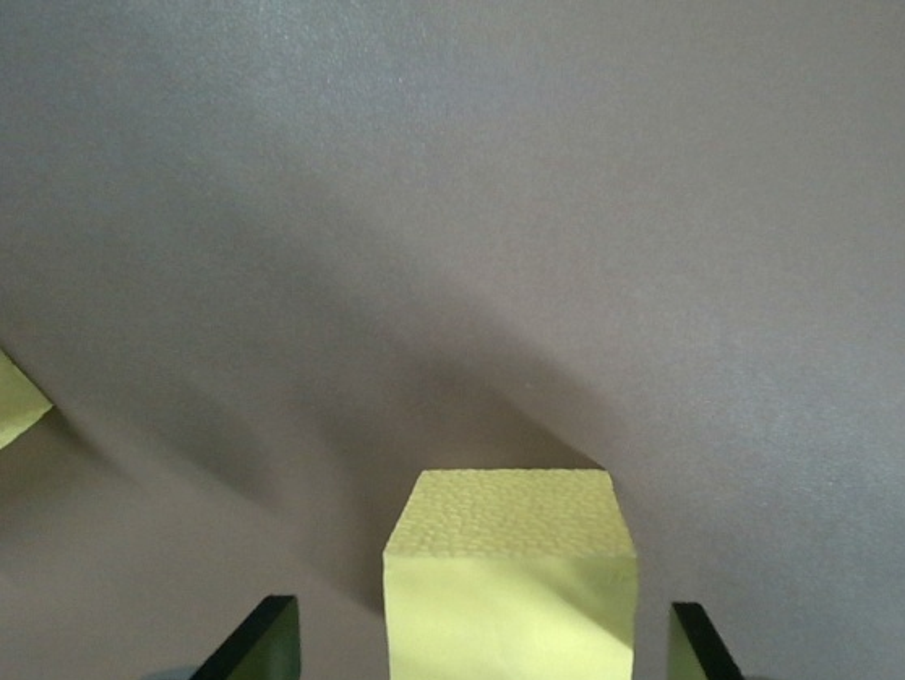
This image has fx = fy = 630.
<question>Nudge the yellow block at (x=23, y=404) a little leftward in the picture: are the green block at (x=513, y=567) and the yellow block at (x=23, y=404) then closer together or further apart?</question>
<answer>Further apart</answer>
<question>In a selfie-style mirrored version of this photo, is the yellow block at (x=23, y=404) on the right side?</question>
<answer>Yes</answer>
